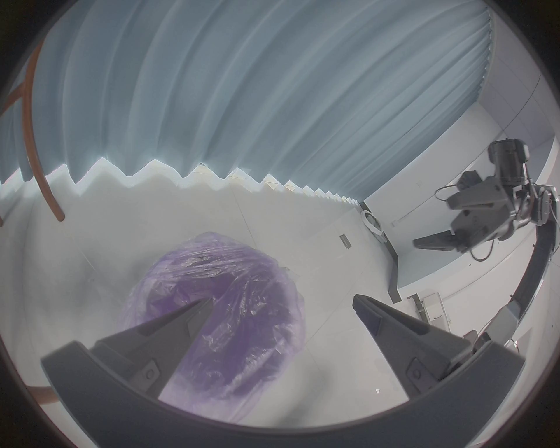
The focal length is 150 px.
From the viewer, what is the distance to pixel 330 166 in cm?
102.3

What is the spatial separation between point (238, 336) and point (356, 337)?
79.4cm

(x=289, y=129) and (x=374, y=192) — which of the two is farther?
(x=374, y=192)

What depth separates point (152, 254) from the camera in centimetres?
33.6

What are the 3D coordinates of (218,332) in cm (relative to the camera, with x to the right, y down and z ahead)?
(-7.1, 12.8, 14.7)

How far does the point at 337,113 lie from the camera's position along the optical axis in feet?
2.023

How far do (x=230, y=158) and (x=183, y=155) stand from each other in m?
0.184

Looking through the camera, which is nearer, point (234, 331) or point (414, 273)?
point (234, 331)

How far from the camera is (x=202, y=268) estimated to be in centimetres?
19.0

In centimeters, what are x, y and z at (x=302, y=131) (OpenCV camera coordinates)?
(10.2, -39.5, 58.8)

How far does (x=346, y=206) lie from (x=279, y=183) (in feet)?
3.574

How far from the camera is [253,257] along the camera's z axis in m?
0.246

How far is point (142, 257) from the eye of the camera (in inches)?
12.36

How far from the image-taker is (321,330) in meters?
0.530

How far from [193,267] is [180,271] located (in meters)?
0.018

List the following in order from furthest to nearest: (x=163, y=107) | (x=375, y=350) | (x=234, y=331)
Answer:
1. (x=375, y=350)
2. (x=163, y=107)
3. (x=234, y=331)

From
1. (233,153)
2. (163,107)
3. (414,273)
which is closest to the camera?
(163,107)

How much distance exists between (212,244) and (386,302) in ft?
4.900

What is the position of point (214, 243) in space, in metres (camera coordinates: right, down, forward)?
(-0.097, 0.029, 0.215)

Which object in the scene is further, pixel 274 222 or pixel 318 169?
pixel 318 169

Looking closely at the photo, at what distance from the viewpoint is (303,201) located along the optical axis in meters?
1.070

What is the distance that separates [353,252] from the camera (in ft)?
3.697

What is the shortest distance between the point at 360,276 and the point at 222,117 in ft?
4.076
